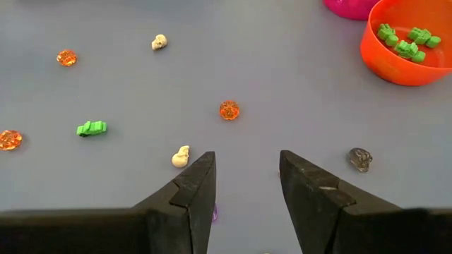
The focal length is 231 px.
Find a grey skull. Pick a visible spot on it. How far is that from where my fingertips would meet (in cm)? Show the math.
Where the fingertips would meet: pixel (247, 165), depth ≈ 10.9 cm
Grey skull: pixel (359, 159), depth ≈ 22.8 cm
Ahead = object depth - fingertip depth = 22.8 - 10.9 = 11.9 cm
Right of the fingertips ≈ 12.4 cm
Down from the fingertips ≈ 1.5 cm
Total distance = √(ahead² + right² + down²) = √(11.9² + 12.4² + 1.5²) = 17.3 cm
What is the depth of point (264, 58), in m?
0.303
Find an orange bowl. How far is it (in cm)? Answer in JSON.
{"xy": [395, 67], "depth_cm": 25.0}
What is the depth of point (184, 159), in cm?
23.9
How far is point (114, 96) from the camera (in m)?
0.291
